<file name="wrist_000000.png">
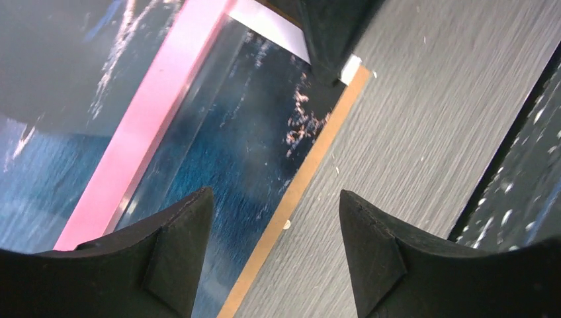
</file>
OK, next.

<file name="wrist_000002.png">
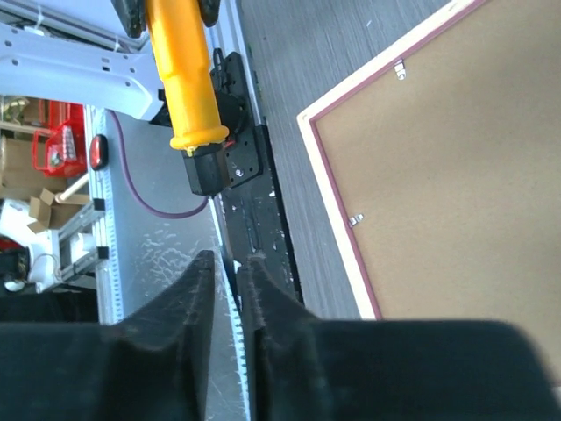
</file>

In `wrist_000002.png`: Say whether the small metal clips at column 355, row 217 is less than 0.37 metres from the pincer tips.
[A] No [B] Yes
B
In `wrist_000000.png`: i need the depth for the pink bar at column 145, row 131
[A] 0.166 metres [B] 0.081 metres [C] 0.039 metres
A
